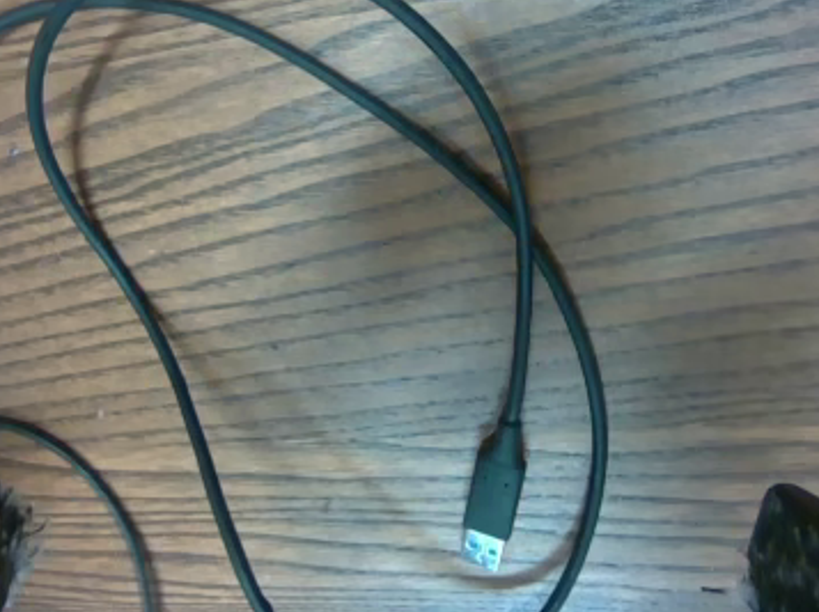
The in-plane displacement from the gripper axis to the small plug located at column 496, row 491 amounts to 1.1 inches right and 3.2 inches down.
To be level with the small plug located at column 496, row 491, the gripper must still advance 3.7 inches.
